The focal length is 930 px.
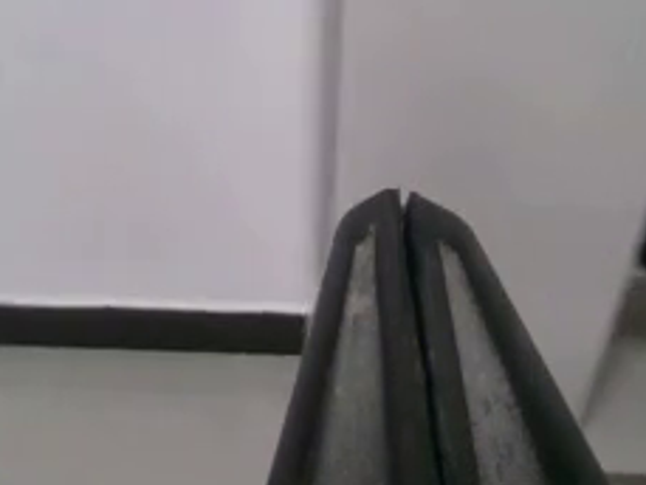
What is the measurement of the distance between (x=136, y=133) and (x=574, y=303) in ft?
1.654

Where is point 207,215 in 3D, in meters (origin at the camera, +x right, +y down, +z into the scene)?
(-0.136, -0.031, 1.090)

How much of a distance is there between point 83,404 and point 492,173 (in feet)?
2.284

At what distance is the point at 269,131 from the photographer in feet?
3.306

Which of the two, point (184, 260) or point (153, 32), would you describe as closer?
point (153, 32)

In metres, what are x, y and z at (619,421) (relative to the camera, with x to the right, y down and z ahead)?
(0.320, 0.194, 0.997)

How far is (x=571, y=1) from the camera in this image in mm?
591

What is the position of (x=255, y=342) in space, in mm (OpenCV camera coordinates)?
(-90, 132, 1220)

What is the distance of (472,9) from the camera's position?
1.940 feet

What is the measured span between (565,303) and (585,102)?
0.671 ft

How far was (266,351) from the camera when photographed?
1227 millimetres

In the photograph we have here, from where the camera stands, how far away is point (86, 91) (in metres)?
0.979

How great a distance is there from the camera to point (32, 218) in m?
1.097

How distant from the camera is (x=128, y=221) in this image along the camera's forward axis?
1100 mm

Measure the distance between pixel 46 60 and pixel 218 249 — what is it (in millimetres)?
304

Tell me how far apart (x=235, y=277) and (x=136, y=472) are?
26.3 cm

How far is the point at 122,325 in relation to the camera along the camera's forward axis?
120.8 cm

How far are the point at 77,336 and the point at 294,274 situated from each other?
31.0 cm

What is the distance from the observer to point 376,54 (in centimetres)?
61.0
